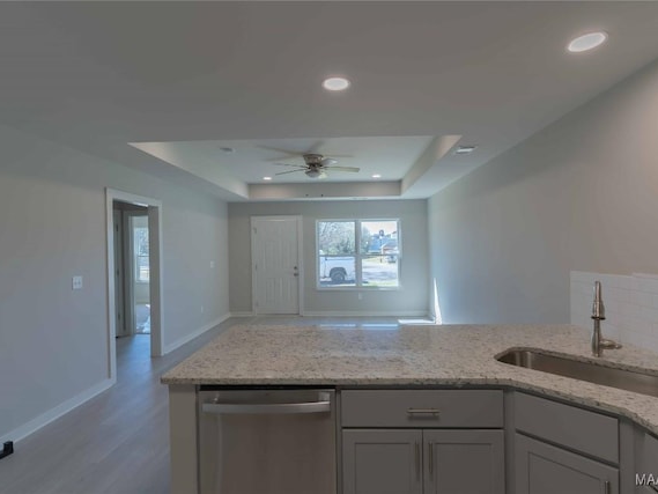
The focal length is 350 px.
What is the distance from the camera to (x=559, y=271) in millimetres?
2494

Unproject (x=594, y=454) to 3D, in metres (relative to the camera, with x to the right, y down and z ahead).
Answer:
(0.93, 0.72, 1.18)

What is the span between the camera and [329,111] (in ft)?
7.69

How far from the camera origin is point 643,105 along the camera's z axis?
172 cm

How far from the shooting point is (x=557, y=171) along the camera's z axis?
2.47 m

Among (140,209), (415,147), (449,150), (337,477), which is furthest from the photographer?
(140,209)

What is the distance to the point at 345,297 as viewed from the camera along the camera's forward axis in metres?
6.99

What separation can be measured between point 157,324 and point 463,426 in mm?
4257

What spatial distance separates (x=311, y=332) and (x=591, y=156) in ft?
6.81

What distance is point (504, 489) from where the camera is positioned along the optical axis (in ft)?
4.56

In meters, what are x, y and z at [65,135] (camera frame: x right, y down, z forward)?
(-2.09, -0.88, 2.82)

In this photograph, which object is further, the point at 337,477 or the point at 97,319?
the point at 97,319

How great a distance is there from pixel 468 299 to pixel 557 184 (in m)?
2.32

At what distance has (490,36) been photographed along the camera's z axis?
1.48 meters

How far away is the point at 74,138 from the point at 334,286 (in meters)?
4.98

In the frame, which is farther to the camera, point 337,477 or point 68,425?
point 68,425

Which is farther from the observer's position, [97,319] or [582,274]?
[97,319]

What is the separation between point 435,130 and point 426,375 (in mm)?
1968

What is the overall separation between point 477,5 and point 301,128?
1591 millimetres

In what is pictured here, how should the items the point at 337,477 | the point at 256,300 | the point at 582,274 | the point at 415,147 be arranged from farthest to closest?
the point at 256,300
the point at 415,147
the point at 582,274
the point at 337,477

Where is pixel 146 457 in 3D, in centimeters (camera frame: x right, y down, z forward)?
(-124, 143, 239)

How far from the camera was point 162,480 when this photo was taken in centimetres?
213

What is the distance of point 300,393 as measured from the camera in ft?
4.71
